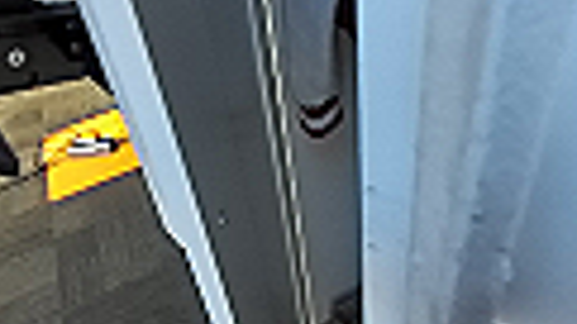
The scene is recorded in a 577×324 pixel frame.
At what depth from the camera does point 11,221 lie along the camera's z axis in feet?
5.36

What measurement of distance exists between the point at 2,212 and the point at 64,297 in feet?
2.17

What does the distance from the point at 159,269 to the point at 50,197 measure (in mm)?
731

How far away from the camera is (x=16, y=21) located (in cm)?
18.3

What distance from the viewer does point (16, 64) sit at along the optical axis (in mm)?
191

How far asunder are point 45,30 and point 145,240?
136.1 centimetres

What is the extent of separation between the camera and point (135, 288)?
4.291 feet

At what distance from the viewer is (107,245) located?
4.785 feet

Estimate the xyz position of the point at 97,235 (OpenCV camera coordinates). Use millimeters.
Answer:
(-717, 279, 1504)

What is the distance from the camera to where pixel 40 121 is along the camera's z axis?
2.16 meters

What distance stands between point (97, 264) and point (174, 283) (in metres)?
0.32

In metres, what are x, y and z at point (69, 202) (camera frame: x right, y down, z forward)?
(-0.925, 0.173, 1.669)

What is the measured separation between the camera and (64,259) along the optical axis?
1.45 meters

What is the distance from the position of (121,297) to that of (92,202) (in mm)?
521

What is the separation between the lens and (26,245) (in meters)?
1.52

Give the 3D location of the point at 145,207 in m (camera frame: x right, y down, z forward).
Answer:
(-0.555, 0.176, 1.569)

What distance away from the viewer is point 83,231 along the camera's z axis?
5.027ft
